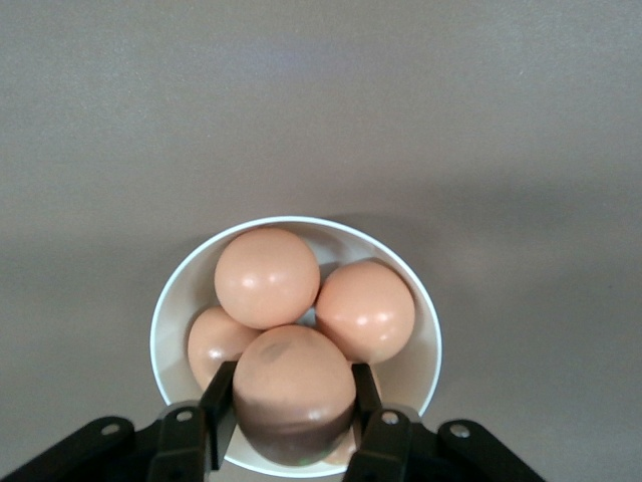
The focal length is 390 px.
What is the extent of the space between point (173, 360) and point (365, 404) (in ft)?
0.300

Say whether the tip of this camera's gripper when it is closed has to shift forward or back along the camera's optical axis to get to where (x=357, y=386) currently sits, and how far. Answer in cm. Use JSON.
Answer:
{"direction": "back", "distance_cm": 2.7}

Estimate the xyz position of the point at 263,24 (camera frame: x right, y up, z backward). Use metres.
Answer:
(-0.026, 0.095, -0.167)

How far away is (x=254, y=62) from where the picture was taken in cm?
17.1

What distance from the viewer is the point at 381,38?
169 millimetres

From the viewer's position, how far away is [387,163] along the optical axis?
18.2 cm

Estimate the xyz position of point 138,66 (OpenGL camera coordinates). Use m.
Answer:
(-0.082, 0.078, -0.172)

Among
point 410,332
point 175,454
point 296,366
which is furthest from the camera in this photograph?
point 410,332

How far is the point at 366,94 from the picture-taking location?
0.573 feet

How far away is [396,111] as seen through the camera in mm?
176

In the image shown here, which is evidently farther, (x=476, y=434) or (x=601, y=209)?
(x=601, y=209)

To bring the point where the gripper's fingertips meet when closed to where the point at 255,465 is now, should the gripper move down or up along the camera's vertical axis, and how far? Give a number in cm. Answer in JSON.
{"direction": "down", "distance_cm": 3.8}

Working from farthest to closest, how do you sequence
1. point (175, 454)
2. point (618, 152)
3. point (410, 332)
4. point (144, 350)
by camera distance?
point (144, 350), point (618, 152), point (410, 332), point (175, 454)

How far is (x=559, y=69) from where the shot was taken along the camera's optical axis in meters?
0.172

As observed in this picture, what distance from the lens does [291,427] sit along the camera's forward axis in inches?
4.86

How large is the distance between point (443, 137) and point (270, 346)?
0.397 feet

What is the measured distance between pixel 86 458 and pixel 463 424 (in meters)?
0.099

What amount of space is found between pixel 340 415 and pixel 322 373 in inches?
0.58

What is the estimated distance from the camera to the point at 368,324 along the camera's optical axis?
146 mm

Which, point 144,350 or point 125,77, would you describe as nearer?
point 125,77

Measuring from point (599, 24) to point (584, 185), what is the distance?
0.228ft

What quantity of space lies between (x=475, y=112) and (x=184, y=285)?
0.495 feet

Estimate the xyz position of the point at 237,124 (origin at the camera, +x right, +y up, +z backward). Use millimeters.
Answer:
(-40, 54, -178)

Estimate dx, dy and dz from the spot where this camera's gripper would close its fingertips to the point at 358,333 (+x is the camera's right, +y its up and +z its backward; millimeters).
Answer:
(24, 25, 16)

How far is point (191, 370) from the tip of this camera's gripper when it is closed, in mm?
49

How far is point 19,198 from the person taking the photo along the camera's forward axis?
187mm

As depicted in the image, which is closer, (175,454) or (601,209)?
(175,454)
